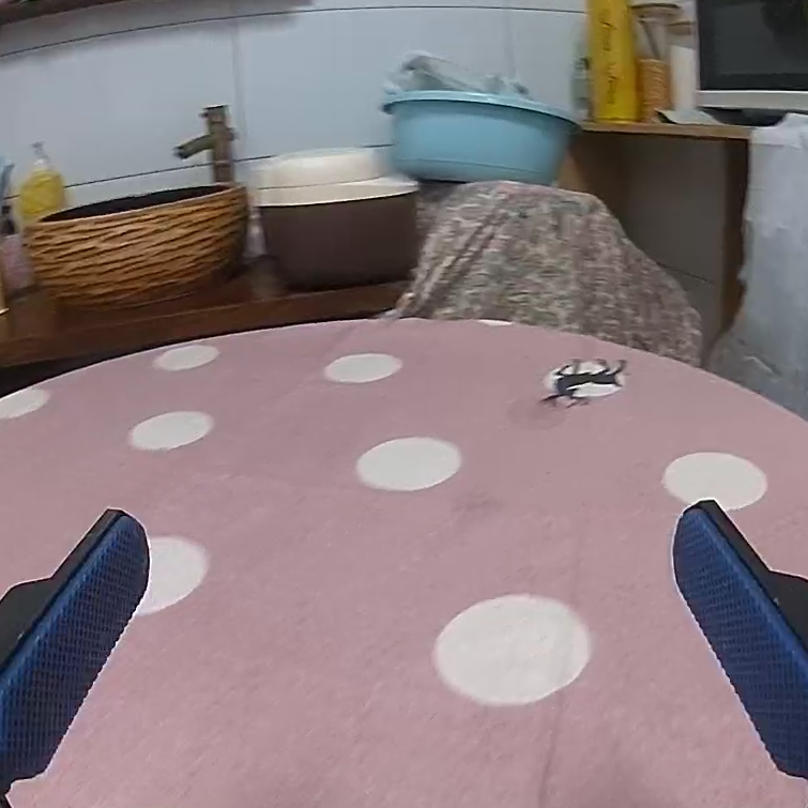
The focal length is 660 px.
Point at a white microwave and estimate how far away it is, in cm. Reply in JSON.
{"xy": [757, 18], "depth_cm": 88.6}
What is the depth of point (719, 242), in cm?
122.1
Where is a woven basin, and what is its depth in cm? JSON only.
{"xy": [155, 246], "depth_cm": 86.8}
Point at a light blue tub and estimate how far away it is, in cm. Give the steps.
Position in the image: (447, 135)
Edges: (394, 134), (567, 139)
Size in pixels = sqrt((567 - 394)^2 + (139 - 134)^2) = 173 px
Actual size ≈ 29.1 cm
Distance from the camera = focal length * actual size / size in pixels = 660 * 29.1 / 173 = 111.0 cm
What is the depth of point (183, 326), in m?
0.86
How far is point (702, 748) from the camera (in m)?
0.20
